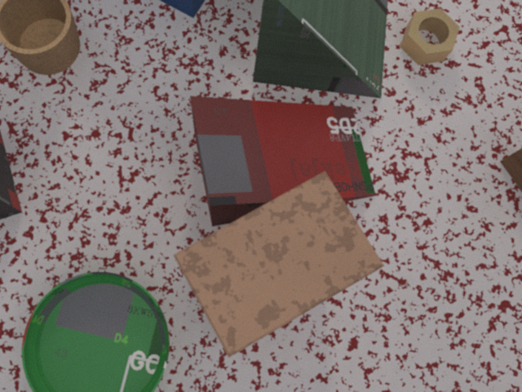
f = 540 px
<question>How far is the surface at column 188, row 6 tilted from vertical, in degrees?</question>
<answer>About 0 deg</answer>
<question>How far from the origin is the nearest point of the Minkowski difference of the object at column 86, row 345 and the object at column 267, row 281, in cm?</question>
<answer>About 1.8 cm</answer>
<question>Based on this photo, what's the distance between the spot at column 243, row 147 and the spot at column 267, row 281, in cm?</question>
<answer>About 9.2 cm</answer>
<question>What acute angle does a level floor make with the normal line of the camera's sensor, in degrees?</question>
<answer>About 76 deg</answer>
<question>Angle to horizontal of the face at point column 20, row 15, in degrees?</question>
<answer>About 85 deg</answer>
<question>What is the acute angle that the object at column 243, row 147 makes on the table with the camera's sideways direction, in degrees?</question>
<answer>About 12 deg</answer>
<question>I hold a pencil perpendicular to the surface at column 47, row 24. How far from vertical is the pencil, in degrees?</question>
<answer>About 0 deg</answer>
